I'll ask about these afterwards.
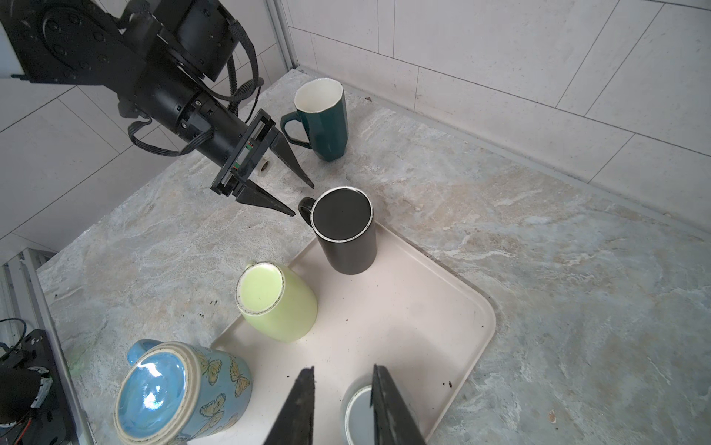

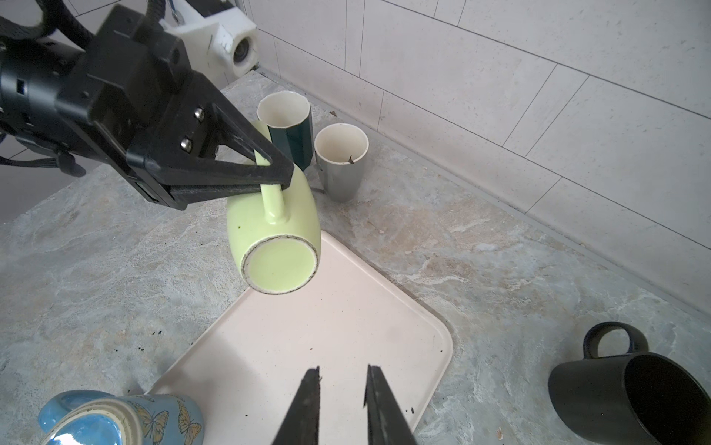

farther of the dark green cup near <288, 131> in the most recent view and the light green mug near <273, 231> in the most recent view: The dark green cup
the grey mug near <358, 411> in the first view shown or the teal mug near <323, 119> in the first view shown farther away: The teal mug
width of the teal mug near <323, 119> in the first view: 100 millimetres
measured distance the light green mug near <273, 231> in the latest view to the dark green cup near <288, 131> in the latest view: 274 millimetres
